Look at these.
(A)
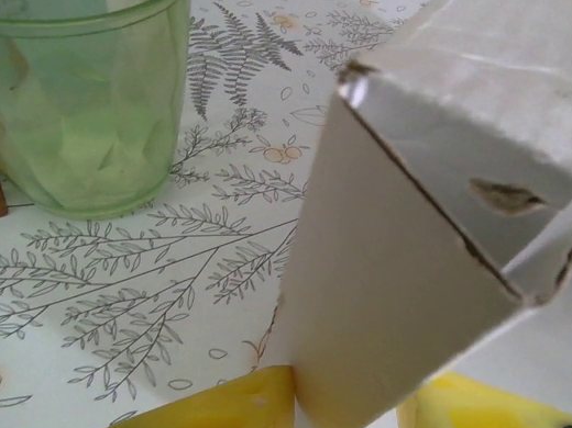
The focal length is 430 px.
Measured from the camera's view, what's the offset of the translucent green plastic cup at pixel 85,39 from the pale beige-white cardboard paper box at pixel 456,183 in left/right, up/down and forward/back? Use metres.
left by 0.076; up by 0.043; forward by 0.060
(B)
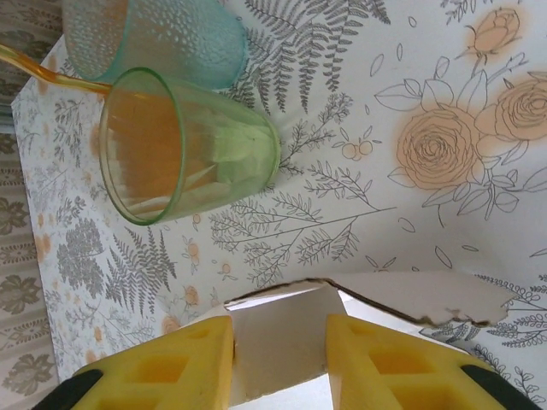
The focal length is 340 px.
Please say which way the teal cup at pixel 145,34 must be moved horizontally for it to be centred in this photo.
right
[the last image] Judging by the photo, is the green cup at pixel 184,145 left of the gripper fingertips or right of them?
left
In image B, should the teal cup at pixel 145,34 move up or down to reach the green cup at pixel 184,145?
down
